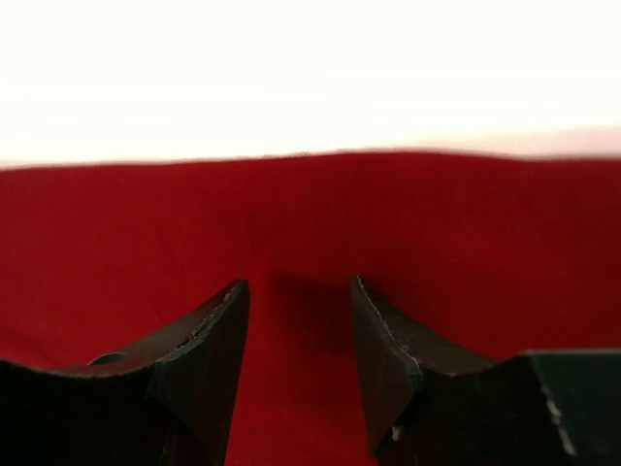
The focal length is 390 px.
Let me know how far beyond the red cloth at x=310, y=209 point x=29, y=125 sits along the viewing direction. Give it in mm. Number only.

41

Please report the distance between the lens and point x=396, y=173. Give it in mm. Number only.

141

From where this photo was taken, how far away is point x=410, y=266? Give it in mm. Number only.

143

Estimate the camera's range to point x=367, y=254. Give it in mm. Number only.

147

